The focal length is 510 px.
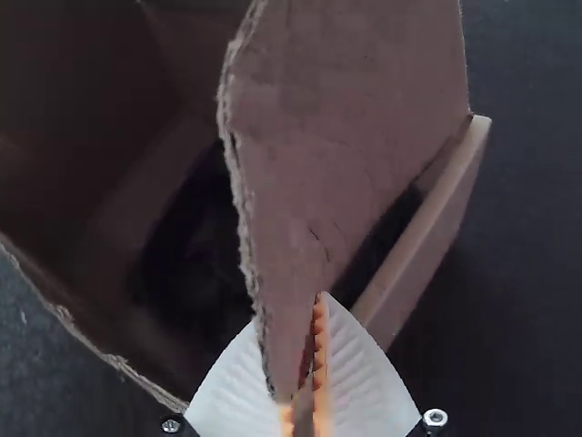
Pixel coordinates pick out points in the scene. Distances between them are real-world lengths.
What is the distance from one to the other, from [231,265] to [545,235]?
152 mm

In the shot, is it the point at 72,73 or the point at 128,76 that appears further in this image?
the point at 128,76

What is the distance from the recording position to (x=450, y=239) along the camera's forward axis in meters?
0.20

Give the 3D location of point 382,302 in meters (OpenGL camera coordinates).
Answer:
(0.022, -0.019, -0.127)

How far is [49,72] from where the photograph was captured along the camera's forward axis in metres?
0.19

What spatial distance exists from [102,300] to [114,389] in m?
0.04

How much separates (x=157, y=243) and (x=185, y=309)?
3.9 centimetres

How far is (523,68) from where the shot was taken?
10.60 inches

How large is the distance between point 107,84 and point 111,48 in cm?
1.9

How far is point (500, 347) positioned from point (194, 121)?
0.20m

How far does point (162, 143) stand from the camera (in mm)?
267

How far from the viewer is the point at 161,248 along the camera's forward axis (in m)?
0.24

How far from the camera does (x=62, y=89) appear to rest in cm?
19.9

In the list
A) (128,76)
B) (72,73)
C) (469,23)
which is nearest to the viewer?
(72,73)

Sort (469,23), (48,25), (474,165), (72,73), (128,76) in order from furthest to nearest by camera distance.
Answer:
(469,23)
(128,76)
(72,73)
(48,25)
(474,165)

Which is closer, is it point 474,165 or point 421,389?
point 474,165

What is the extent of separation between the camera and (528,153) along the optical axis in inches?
9.43

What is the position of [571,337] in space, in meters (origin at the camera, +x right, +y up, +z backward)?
(0.125, -0.049, -0.191)

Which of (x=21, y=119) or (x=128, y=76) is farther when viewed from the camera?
(x=128, y=76)

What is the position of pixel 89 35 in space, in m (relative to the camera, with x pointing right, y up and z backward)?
(-0.095, 0.089, -0.194)

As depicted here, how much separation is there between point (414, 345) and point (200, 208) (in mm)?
121

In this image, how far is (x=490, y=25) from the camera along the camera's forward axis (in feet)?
0.96

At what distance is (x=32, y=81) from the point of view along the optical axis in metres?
0.18
